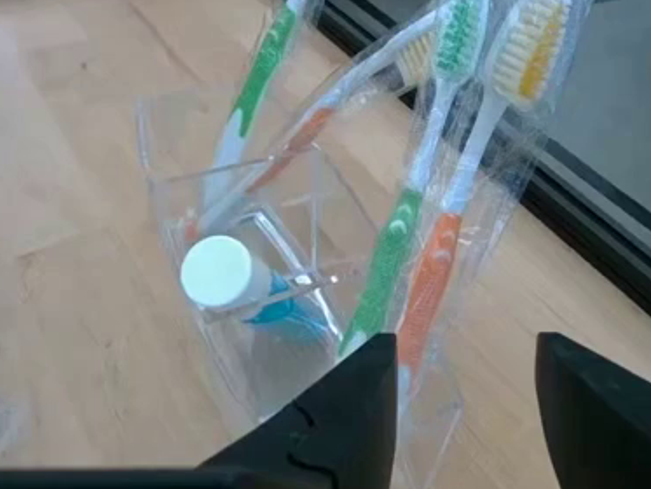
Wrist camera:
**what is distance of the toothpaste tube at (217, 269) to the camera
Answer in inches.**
About 7.0 inches.

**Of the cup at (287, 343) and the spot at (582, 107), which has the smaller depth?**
That would be the cup at (287, 343).

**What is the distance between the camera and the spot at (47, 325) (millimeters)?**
Somewhere near 271 millimeters.

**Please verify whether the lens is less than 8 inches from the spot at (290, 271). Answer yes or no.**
no

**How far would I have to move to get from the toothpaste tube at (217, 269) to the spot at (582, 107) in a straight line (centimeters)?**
They're about 205.1 centimeters apart.

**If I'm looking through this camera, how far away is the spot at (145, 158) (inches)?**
13.7 inches, roughly.

